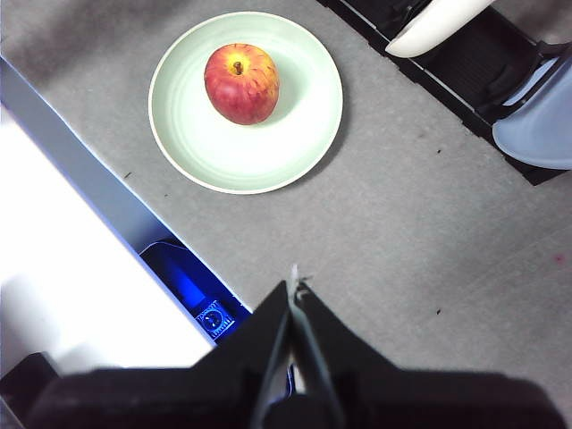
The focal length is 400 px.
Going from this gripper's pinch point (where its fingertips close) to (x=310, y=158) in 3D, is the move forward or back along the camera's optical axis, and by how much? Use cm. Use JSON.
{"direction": "forward", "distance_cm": 27.6}

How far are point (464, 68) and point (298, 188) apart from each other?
0.734ft

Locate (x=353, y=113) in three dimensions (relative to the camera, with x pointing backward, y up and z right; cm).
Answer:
(-43.9, 10.9, 6.6)

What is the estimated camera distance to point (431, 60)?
1.334 feet

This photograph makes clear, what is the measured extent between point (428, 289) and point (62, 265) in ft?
1.199

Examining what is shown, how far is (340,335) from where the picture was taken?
0.305ft

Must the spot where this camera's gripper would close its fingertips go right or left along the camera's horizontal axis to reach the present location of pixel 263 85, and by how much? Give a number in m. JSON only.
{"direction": "left", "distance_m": 0.027}

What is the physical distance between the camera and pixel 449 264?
0.408 meters

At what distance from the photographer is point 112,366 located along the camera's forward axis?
38.4 cm

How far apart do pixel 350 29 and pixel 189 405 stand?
0.472m

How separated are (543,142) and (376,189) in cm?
15.7

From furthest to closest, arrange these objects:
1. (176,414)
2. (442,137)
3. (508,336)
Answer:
(442,137), (508,336), (176,414)

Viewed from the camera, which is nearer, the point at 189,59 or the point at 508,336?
the point at 508,336

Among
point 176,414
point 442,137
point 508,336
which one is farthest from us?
point 442,137

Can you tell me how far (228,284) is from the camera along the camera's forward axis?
1.333ft

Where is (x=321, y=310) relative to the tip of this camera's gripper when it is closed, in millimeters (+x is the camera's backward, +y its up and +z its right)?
(27, 0, 8)

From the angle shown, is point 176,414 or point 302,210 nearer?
point 176,414

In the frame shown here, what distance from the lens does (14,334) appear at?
15.34 inches

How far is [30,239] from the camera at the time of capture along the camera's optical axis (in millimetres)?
408

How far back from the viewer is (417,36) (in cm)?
32.4

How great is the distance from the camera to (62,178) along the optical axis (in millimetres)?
423

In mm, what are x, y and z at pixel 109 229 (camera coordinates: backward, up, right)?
(-413, -16, -187)

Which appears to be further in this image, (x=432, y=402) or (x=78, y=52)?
(x=78, y=52)

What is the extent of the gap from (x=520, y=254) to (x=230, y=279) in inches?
11.57

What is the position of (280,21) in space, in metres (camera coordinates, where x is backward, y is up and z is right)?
(-0.429, 0.204, -0.014)

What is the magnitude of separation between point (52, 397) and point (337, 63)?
0.448 metres

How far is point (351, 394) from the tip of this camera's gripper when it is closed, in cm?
7.2
